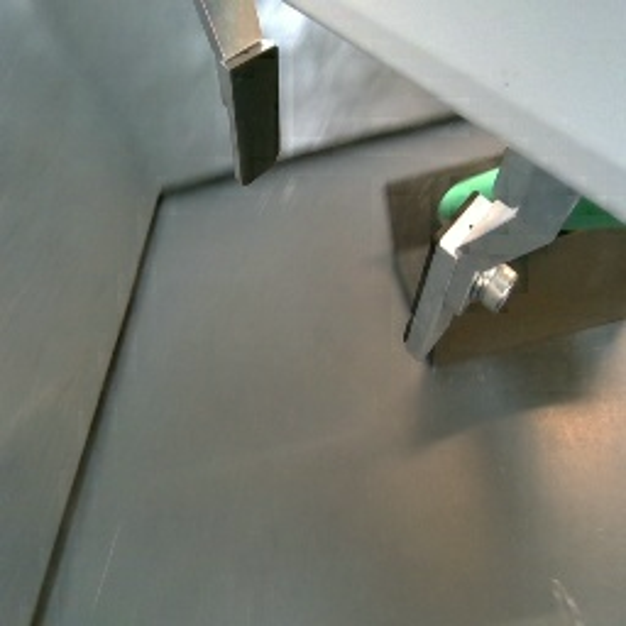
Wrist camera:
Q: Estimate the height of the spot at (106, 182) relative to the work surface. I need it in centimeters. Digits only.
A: 4.2
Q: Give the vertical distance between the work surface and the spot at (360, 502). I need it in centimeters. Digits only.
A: 0.0
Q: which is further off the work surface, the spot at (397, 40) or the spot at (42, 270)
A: spot at (397, 40)
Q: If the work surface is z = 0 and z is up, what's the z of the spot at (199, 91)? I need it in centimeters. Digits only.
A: 5.7
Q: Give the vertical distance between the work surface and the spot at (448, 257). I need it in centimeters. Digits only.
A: 11.2
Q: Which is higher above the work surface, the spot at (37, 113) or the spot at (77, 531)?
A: spot at (37, 113)
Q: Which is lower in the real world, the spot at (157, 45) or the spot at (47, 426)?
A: spot at (47, 426)
